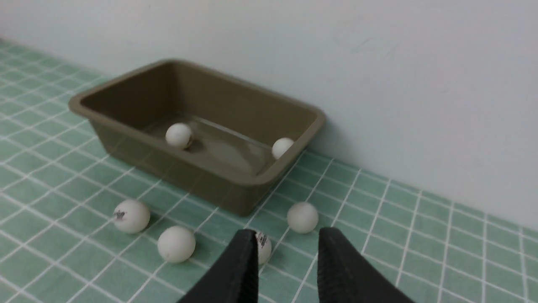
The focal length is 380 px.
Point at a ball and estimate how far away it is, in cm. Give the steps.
Position in the image: (264, 247)
Edges: (262, 232), (266, 262)
Apparent size = sqrt((266 - 262)**2 + (262 - 232)**2) = 30 px
Actual size ~ 3.3 cm
Depth = focal length * actual size / apparent size = 380 * 3.3 / 30 = 41.8 cm
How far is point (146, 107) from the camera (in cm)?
64.6
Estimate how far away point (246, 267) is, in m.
0.091
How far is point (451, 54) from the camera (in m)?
0.482
